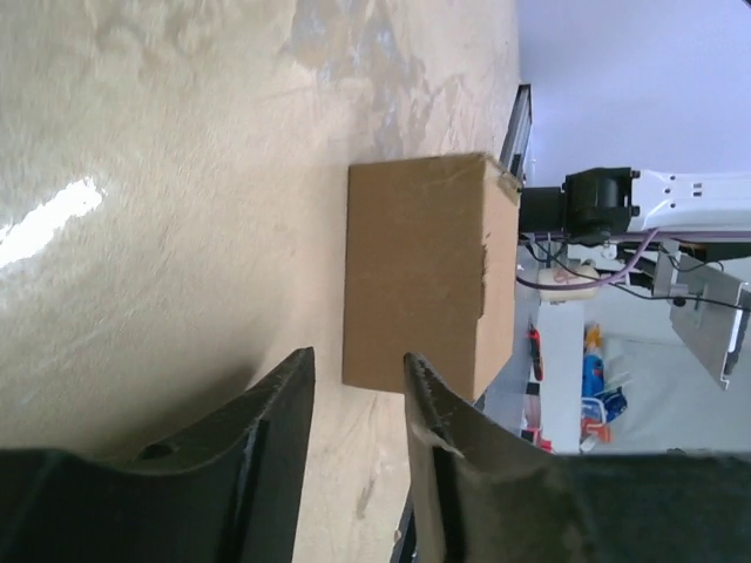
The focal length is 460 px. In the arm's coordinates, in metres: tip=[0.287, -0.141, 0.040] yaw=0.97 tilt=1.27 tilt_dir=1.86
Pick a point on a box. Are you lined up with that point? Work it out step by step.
Box: at (431, 222)
Where the gripper would land if lowered vertically: (277, 353)
Gap right in the image ~ 0.050 m
Gap up in the image ~ 0.050 m
Image right, in the arm's axes = (cos(yaw), sin(yaw)) = (cos(0.97), sin(0.97)) = (0.565, 0.825)
Image up, in the arm's axes = (-sin(yaw), cos(yaw)) = (-0.825, 0.565)
Move = gap right * image right + gap up * image up = 0.050 * (0.565, 0.825) + 0.050 * (-0.825, 0.565) = (-0.013, 0.070) m
Target = tip + move = (0.287, -0.141) + (-0.013, 0.070) = (0.274, -0.071) m
Length of the move = sqrt((-0.013)**2 + 0.070**2) = 0.071 m
Lined up (within 0.02 m)? 0.071 >= 0.02, so no
